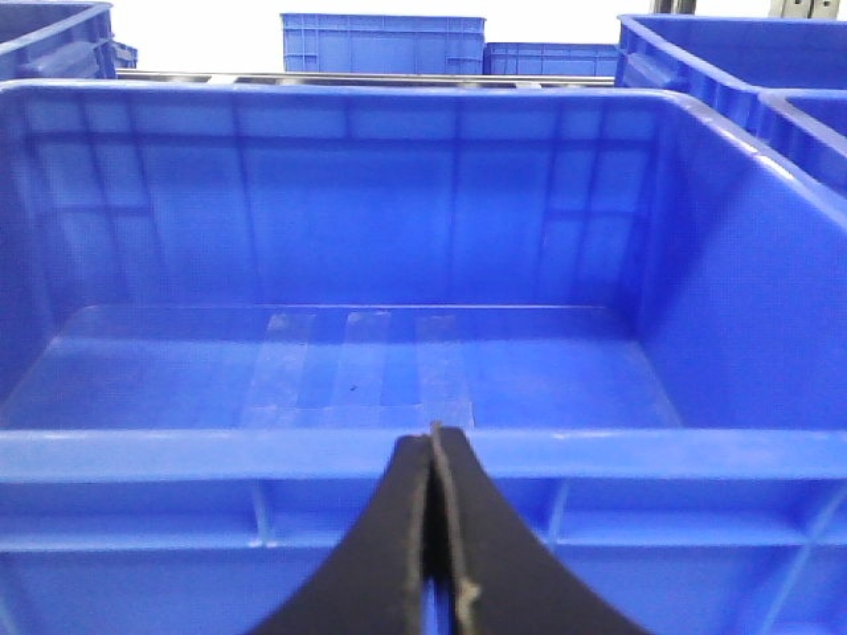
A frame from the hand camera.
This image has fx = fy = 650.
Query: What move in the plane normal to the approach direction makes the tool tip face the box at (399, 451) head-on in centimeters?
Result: Left by 0.6 cm and up by 1.2 cm
